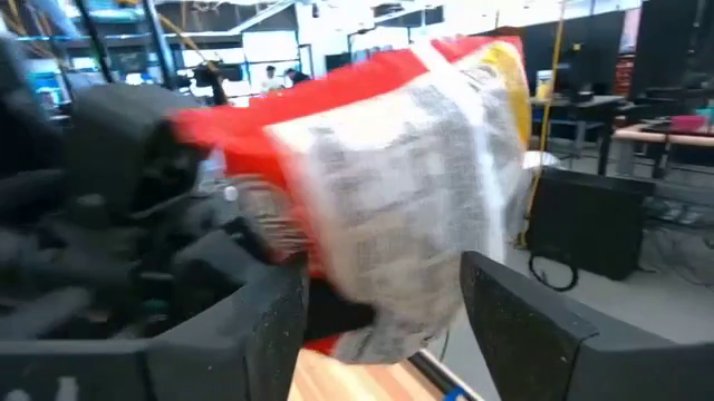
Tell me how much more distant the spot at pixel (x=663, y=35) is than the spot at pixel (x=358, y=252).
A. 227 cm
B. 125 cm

A.

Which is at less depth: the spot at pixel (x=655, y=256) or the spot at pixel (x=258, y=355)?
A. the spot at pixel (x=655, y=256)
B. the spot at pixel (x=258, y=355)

B.

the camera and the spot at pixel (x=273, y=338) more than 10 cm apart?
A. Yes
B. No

B.

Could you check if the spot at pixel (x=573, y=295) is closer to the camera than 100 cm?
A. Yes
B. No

B.

